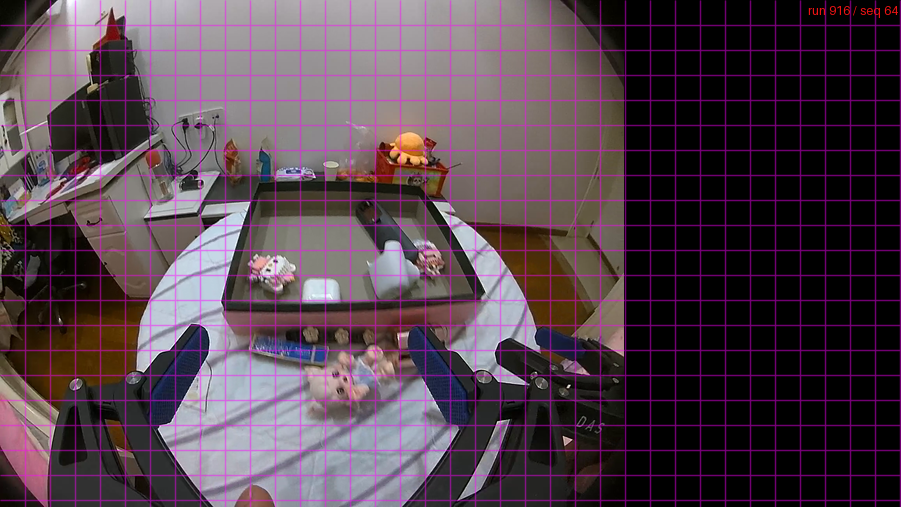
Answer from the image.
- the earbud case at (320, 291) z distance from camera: 26cm
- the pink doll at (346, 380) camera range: 19cm
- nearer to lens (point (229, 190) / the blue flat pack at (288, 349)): the blue flat pack at (288, 349)
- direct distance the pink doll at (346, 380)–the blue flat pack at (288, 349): 7cm
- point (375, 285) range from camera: 27cm
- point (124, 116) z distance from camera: 70cm
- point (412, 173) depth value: 98cm
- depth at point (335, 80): 89cm
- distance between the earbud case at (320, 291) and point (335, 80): 106cm
